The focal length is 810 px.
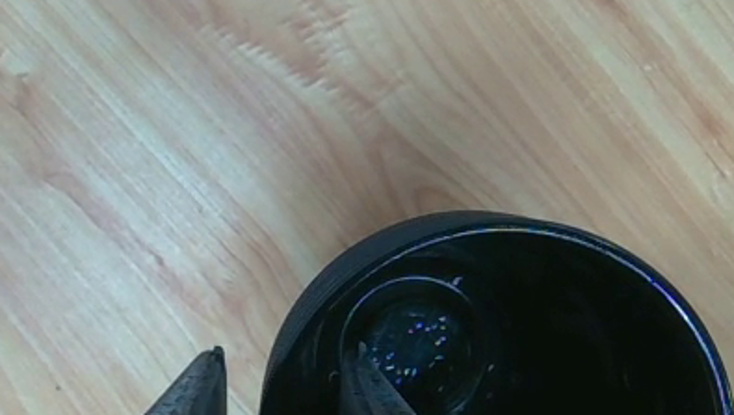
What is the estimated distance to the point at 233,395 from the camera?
26.2 centimetres

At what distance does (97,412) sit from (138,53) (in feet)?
0.391

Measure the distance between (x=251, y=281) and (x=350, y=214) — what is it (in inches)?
1.54

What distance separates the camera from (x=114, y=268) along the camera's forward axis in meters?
0.257

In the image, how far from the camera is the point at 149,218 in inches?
10.15

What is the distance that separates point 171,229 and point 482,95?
109 millimetres

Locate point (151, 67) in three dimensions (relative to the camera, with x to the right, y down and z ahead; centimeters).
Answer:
(-6.9, -4.4, 25.6)

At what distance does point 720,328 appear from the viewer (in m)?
0.279

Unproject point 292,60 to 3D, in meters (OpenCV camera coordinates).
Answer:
(-0.024, -0.046, 0.261)

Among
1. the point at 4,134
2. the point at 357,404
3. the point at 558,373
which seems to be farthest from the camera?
the point at 4,134

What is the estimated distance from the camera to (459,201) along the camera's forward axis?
0.268 meters

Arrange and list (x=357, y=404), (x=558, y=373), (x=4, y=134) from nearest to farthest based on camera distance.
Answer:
(x=357, y=404) → (x=558, y=373) → (x=4, y=134)

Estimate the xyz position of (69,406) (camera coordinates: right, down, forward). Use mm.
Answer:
(-100, 67, 258)

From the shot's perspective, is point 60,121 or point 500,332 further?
point 60,121

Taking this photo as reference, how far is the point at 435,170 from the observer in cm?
26.7

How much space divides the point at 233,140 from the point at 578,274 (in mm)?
131

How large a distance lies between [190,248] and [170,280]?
1.3 centimetres

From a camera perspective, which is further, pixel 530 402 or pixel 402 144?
pixel 402 144

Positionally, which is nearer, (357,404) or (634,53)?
(357,404)

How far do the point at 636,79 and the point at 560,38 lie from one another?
0.028 metres

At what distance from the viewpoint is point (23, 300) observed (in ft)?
0.836

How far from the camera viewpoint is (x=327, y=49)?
0.858 feet

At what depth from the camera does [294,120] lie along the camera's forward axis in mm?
261
